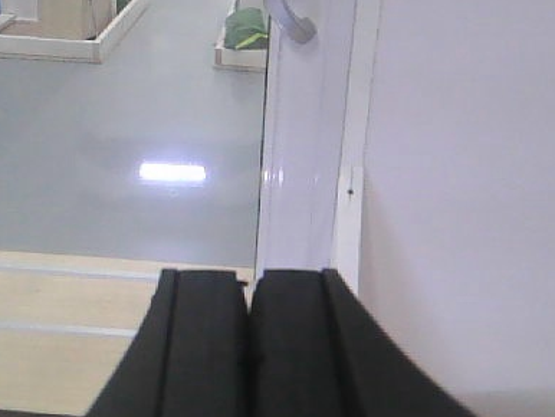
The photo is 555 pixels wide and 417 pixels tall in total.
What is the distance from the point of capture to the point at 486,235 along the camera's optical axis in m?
1.034

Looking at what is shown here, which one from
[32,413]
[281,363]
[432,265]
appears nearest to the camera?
[281,363]

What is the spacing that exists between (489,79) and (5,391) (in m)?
0.931

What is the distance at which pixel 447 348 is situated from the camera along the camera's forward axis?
1118mm

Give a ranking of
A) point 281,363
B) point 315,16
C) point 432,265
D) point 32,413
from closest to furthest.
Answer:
1. point 281,363
2. point 315,16
3. point 432,265
4. point 32,413

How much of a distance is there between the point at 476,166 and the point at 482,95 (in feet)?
0.331

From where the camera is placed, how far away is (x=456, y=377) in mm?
1140

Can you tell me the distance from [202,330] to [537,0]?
0.906 meters

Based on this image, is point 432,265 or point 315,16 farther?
point 432,265

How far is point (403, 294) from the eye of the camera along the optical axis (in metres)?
1.080

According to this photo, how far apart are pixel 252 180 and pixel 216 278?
0.927 meters

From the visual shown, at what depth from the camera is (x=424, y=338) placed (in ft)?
3.648

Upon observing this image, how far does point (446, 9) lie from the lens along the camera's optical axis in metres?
0.899

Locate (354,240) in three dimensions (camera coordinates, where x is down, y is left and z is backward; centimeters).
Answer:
(4.3, -10.4, -97.7)

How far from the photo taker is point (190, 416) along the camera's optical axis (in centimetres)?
8.0

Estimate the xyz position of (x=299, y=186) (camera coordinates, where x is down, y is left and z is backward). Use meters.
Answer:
(-0.032, -0.032, -1.014)

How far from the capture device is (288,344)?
0.309 ft

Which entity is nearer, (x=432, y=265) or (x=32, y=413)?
(x=432, y=265)

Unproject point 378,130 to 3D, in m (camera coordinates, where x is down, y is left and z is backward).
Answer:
(-0.107, -0.139, -0.972)

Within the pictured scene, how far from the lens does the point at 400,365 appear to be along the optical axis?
0.290 feet

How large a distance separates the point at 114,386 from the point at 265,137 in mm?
901

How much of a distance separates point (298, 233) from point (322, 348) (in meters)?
0.955

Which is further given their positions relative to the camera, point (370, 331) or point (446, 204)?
point (446, 204)
